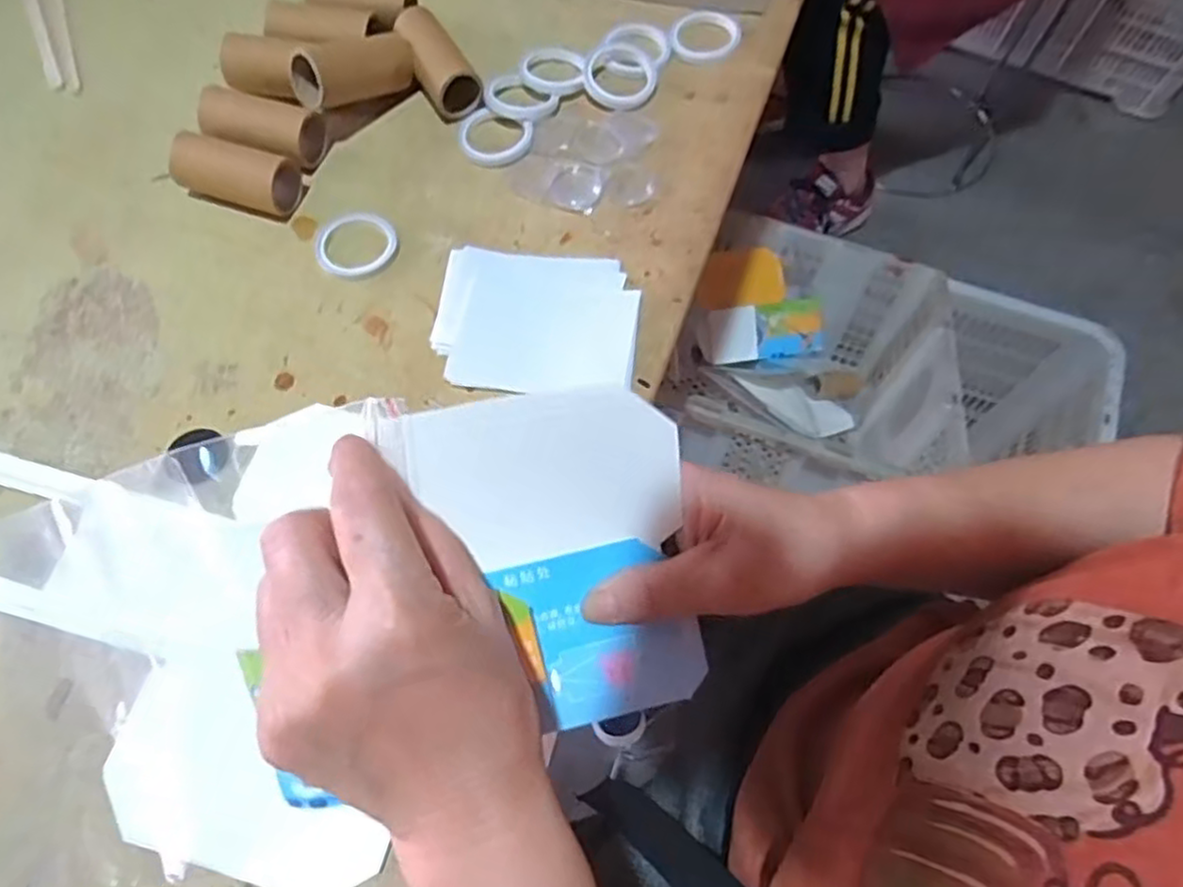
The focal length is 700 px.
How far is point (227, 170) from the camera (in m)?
0.411
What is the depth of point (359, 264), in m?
0.413
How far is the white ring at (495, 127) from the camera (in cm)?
44.6
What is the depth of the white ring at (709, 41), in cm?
47.1
